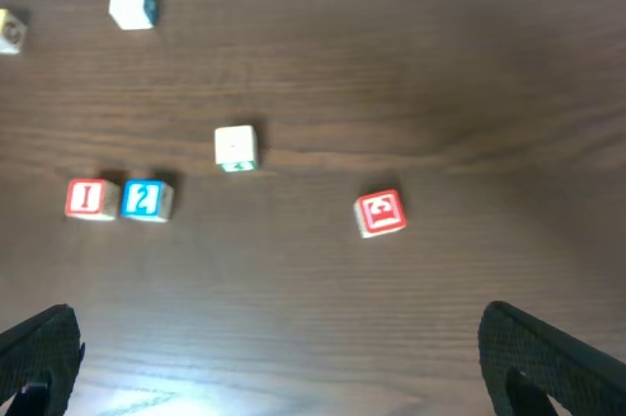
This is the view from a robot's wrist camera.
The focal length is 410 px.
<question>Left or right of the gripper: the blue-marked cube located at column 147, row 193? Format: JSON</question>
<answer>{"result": "left"}</answer>
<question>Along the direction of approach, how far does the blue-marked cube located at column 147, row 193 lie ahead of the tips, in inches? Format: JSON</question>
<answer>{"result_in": 8.9}</answer>
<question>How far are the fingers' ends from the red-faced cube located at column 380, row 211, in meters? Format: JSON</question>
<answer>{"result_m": 0.234}</answer>
